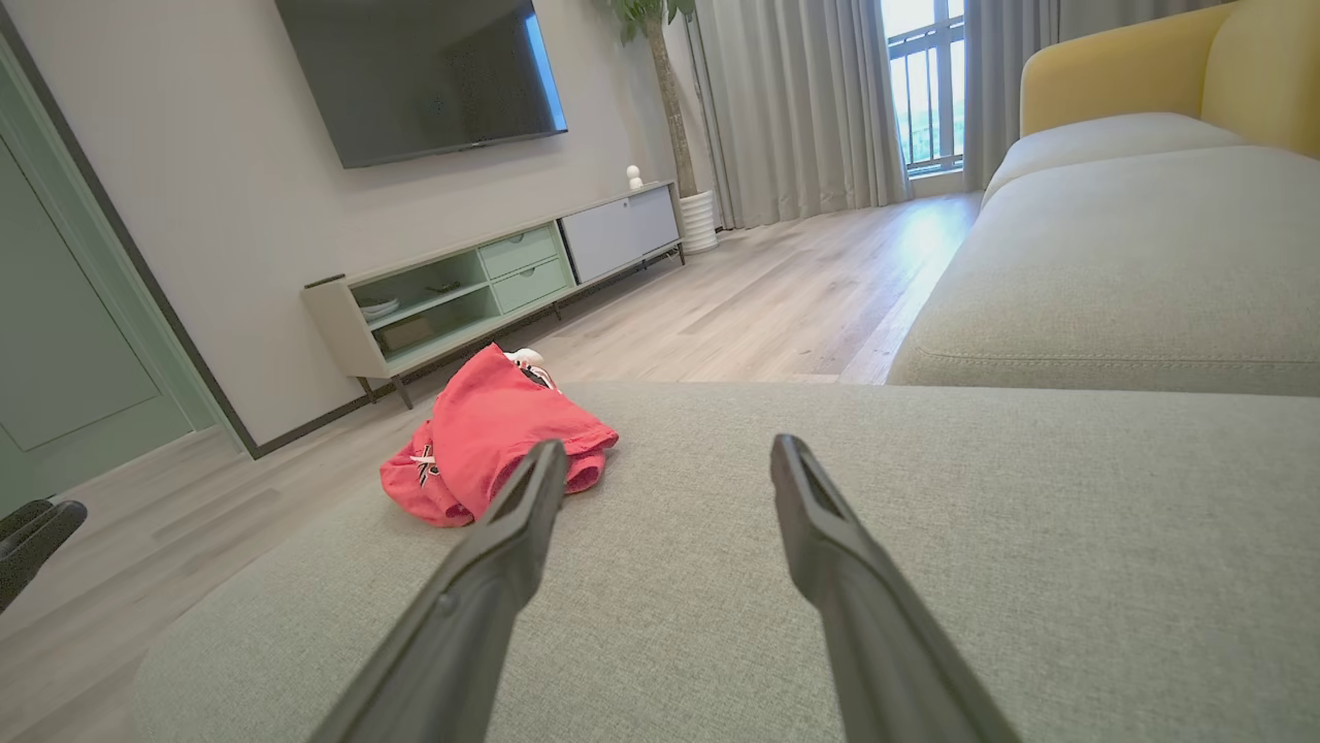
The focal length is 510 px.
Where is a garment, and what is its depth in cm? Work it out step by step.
Position in the image: (491, 434)
Endpoints: (436, 527), (560, 391)
Span in pixels = √((560 - 436)² + (527 - 391)²) = 184 px
Real span ≈ 14.4 cm
Distance from the camera = focal length × real span / span in pixels = 510 × 14.4 / 184 = 39.9 cm
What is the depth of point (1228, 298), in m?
0.426
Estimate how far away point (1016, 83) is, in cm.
266.3
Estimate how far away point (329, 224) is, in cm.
195.2
